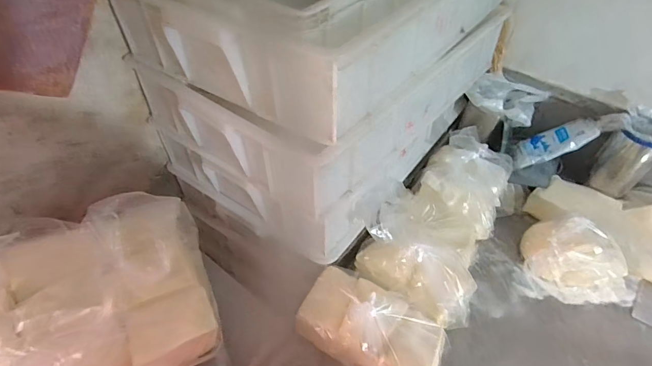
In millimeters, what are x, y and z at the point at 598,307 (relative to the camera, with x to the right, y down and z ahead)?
(505, 231, 701)

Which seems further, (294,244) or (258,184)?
(294,244)

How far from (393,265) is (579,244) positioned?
13.85 inches

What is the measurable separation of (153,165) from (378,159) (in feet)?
1.50

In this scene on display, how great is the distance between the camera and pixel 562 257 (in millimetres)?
697

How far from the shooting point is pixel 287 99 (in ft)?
1.43

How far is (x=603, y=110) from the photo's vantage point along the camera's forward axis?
792mm

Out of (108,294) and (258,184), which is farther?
(258,184)

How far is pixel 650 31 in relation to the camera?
0.70 metres

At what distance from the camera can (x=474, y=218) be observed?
0.75 meters

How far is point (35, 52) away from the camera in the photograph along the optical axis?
423 mm

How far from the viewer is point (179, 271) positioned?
19.33 inches

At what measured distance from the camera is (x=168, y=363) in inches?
17.97

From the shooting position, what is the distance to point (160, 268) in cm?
49.0

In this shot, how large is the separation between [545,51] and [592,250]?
1.404 feet

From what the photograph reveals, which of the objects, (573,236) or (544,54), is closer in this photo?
(573,236)

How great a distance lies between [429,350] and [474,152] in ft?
1.29

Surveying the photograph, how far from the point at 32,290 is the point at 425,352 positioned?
1.730 ft

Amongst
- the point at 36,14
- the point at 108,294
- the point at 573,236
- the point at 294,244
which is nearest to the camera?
the point at 36,14

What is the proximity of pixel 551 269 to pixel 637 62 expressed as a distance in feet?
1.47

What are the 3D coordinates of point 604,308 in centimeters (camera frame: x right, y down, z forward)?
(51.6, 23.3, 70.2)

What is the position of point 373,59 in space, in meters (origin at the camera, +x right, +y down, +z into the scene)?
(0.054, -0.139, 0.431)

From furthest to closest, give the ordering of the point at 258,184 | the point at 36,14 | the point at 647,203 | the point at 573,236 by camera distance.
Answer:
the point at 647,203 → the point at 573,236 → the point at 258,184 → the point at 36,14
